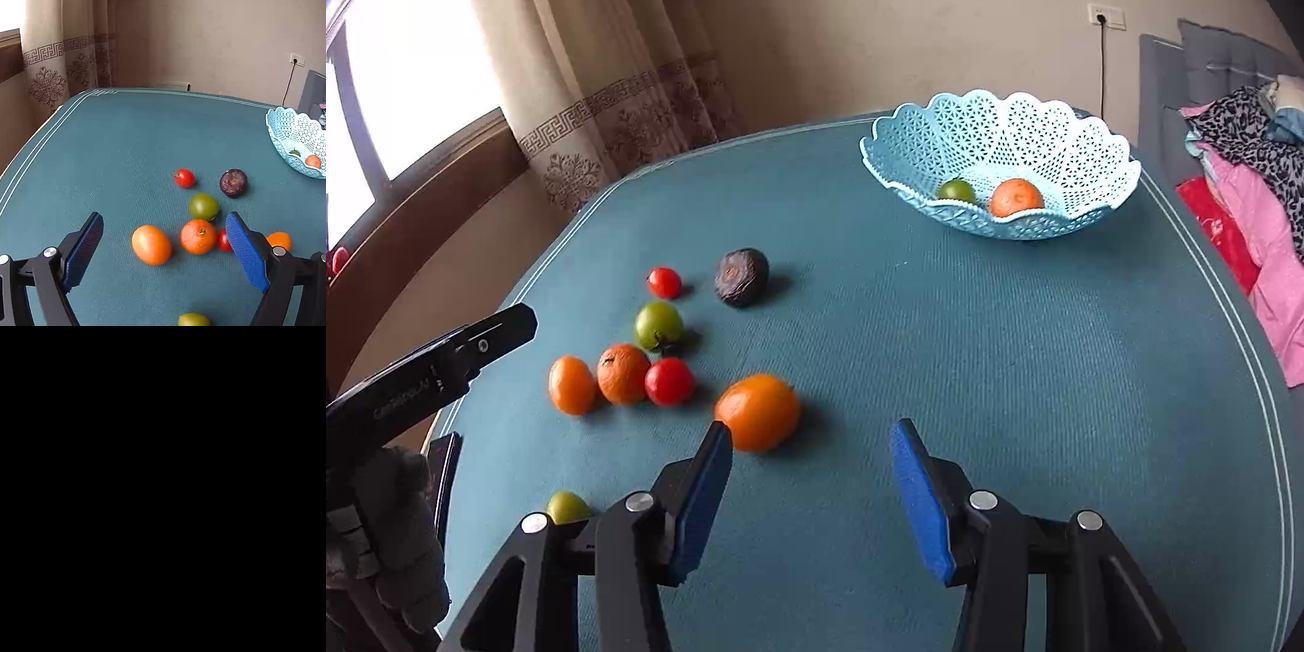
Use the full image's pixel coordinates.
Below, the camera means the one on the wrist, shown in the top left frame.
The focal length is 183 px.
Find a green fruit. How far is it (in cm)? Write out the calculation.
Position in the image: (203, 206)
Endpoints: (188, 204), (219, 209)
Size in pixels = sqrt((219 - 188)**2 + (209 - 204)**2) = 31 px
Real size ~ 3.7 cm
Distance = focal length * real size / size in pixels = 183 * 3.7 / 31 = 21.8 cm
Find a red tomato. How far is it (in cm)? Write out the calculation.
Position in the image: (184, 177)
Endpoints: (177, 170), (192, 185)
Size in pixels = sqrt((192 - 177)**2 + (185 - 170)**2) = 21 px
Real size ~ 2.9 cm
Distance = focal length * real size / size in pixels = 183 * 2.9 / 21 = 25.3 cm
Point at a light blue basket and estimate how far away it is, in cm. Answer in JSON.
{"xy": [287, 126], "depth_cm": 36.5}
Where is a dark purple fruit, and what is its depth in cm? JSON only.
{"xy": [233, 183], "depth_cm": 24.2}
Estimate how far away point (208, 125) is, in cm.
38.6
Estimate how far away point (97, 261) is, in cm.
17.4
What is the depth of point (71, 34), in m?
0.500
